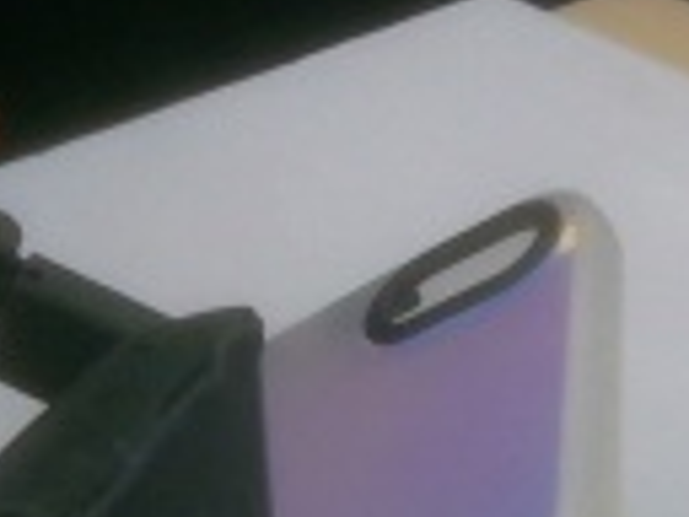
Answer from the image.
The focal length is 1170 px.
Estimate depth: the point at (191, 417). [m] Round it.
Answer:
Looking through the camera, the point at (191, 417) is about 0.08 m away.
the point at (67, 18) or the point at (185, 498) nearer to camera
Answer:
Out of the point at (67, 18) and the point at (185, 498), closest to the camera is the point at (185, 498).
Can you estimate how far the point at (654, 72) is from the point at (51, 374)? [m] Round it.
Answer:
The straight-line distance between the point at (51, 374) and the point at (654, 72) is 0.38 m.
